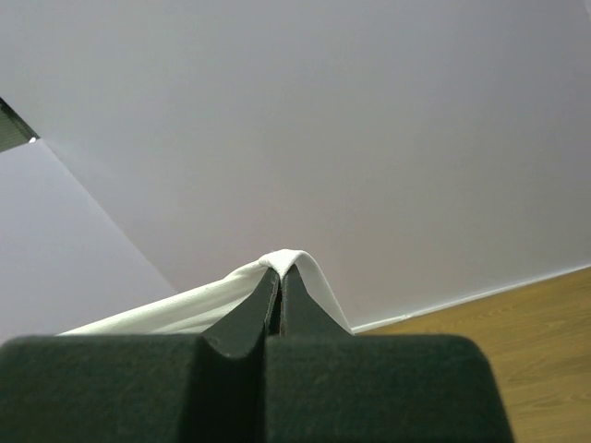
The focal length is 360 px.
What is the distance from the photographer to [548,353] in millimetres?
672

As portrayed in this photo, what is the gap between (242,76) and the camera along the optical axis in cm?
75.8

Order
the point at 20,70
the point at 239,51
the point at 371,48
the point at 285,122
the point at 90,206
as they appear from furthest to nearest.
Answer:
the point at 90,206
the point at 20,70
the point at 285,122
the point at 239,51
the point at 371,48

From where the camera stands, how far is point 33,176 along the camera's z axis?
3.085ft

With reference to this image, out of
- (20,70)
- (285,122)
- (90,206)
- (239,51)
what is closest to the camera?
(239,51)

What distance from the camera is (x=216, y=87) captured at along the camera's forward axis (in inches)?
30.79

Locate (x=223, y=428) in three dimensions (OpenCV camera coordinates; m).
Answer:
(-0.010, 0.027, 0.048)

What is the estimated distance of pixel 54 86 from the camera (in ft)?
2.80

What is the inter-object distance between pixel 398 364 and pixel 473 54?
760 mm

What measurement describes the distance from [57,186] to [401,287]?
0.97 meters

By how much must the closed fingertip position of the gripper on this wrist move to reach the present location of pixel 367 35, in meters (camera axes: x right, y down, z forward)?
(0.136, -0.369, 0.520)

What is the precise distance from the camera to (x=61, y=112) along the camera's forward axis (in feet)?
2.94

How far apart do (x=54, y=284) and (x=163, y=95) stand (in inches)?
21.10

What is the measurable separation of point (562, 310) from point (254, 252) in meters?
0.73

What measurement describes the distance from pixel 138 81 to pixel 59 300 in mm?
560

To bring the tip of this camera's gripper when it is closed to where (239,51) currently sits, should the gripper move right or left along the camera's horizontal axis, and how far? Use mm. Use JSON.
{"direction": "left", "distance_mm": 112}

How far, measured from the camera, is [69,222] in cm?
97.4

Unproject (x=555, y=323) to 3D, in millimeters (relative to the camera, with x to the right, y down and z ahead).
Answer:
(513, 200, 714)

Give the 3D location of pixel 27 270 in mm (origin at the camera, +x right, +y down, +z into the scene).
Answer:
(-640, 112, 846)

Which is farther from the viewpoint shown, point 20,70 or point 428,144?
point 20,70

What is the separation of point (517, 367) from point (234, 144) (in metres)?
0.75

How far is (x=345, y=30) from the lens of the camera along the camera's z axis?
67.2cm

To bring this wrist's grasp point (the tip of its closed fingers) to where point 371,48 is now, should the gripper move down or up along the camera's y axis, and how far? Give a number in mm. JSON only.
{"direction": "up", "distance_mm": 350}

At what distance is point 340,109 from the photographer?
2.478 ft

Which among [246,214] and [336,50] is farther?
[246,214]

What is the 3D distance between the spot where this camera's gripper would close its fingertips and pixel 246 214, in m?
0.82

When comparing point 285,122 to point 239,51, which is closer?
point 239,51
